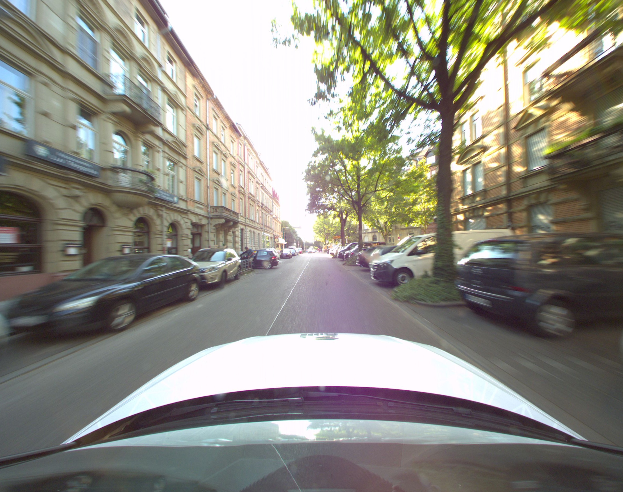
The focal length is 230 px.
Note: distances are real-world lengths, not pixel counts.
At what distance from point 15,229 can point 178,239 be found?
8.60 meters

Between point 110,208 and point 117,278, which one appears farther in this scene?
point 110,208

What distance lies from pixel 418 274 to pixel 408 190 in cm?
1182

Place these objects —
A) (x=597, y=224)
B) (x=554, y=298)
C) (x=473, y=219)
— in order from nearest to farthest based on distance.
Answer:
1. (x=554, y=298)
2. (x=597, y=224)
3. (x=473, y=219)

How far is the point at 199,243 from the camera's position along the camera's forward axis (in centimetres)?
1928

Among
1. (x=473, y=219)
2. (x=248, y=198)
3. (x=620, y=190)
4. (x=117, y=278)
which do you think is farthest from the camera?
(x=248, y=198)

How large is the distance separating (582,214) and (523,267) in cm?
929

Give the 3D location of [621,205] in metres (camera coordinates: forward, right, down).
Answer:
(8.22, 10.77, -1.36)

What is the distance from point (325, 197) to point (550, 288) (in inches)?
1020

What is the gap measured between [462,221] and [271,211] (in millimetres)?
37561

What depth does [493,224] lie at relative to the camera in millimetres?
13817

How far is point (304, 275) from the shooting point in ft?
40.7

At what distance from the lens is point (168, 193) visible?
14719 mm

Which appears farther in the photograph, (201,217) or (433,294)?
(201,217)

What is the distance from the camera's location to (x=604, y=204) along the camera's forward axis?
869cm

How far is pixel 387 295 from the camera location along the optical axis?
7.01m

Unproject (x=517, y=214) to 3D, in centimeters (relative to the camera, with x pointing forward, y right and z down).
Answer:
(1225, 1062, -159)

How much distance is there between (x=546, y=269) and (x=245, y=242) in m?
29.5

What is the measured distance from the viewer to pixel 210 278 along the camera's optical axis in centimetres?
892

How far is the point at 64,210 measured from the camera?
871 cm

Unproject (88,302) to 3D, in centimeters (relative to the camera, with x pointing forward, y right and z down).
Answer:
(424, -415, 104)

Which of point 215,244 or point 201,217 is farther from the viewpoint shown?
point 215,244

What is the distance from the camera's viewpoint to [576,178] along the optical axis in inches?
355
